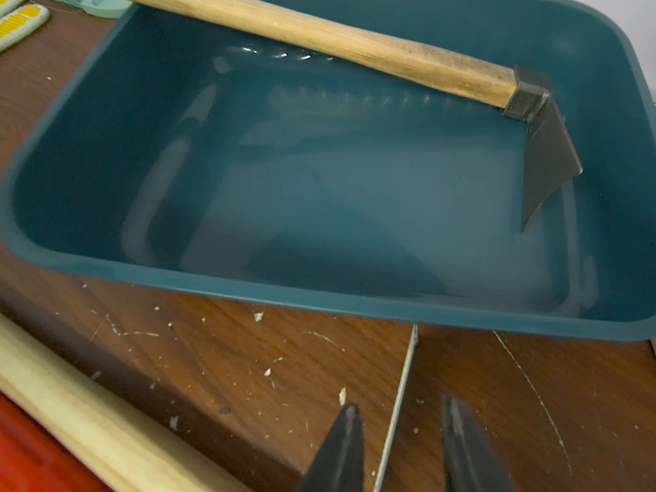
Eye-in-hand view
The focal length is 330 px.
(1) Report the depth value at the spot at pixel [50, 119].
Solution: approximately 8.3 in
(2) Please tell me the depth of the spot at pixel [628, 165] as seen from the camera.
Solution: approximately 7.1 in
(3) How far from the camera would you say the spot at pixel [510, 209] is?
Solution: approximately 9.1 in
